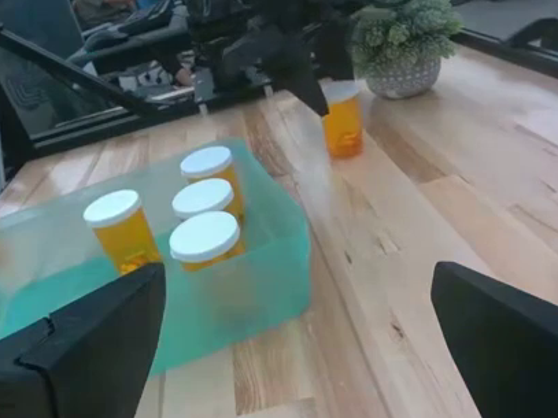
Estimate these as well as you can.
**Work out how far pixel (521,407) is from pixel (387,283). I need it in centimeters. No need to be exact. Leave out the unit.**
23

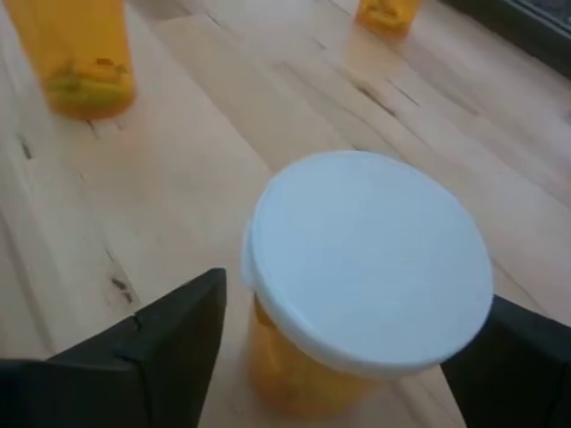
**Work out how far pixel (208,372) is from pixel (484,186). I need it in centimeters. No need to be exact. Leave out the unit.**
15

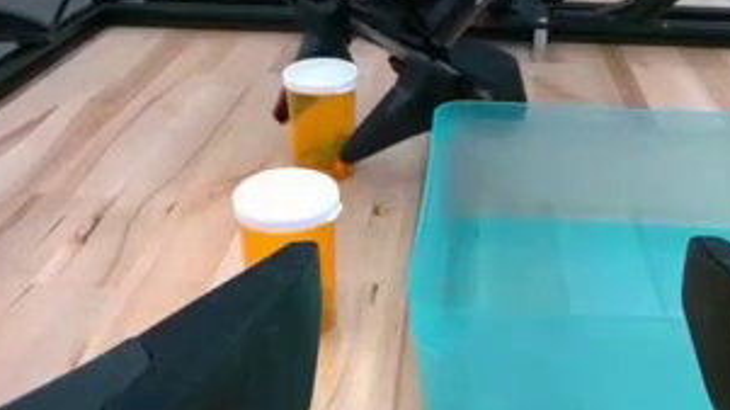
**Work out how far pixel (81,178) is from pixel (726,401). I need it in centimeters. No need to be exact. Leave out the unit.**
48

